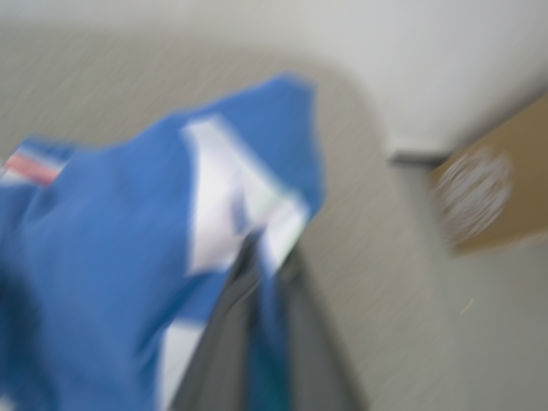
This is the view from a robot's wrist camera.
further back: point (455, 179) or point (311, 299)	Point (455, 179)
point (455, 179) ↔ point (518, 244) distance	21.9 cm
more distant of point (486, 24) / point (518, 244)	Point (518, 244)
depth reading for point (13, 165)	16.8 cm
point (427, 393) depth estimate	22.3 cm
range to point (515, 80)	54.7 cm
